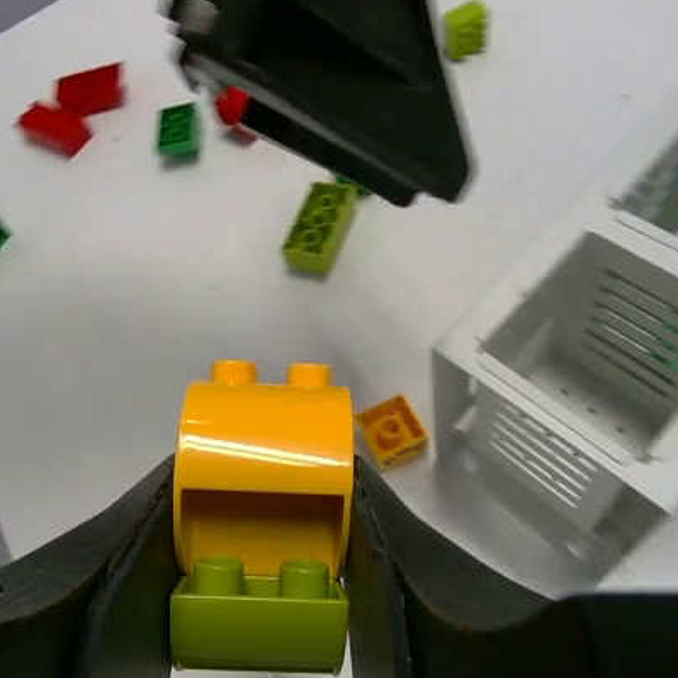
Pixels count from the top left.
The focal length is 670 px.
Prompt: Toward the yellow lego at (391,429) in the image: is the green-and-lime brick at (320,228) moved up or down?
Response: down

Prompt: Is the yellow lego at (391,429) wider than 2.4 inches across?
Response: nope

